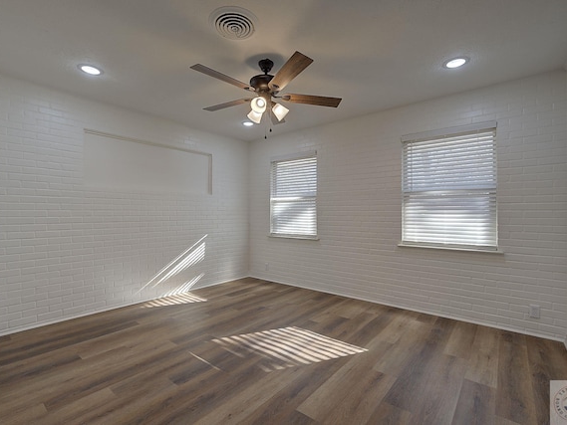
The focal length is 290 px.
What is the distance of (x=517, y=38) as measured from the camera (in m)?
2.38

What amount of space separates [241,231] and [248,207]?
489 mm

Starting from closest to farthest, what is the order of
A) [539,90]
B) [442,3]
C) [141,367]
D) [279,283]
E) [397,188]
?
[442,3]
[141,367]
[539,90]
[397,188]
[279,283]

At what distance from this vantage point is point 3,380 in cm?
220

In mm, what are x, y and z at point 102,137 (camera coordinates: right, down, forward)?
(-2355, -971, 3783)

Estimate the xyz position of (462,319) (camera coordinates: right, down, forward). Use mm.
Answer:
(2071, 1243, 3401)

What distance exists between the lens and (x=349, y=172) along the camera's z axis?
4.33 metres

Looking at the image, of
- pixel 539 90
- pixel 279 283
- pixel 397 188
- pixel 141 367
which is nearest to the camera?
pixel 141 367

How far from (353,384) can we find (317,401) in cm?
34

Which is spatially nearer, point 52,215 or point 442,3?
point 442,3

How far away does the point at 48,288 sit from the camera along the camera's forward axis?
10.8 ft

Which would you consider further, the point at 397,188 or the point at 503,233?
the point at 397,188

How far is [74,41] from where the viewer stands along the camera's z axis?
2.41m

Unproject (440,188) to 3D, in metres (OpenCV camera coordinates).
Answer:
(1.92, -0.29, 3.58)

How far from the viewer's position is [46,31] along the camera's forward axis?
2269mm

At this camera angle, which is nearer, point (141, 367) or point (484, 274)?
point (141, 367)

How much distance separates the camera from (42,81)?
123 inches

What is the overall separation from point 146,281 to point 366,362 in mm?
3137

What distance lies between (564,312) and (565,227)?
2.69ft

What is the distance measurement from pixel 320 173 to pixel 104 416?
3.81 m

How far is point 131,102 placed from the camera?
3.70m

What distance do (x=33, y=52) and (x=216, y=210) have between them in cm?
308

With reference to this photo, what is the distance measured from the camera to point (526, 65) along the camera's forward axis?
2.80m
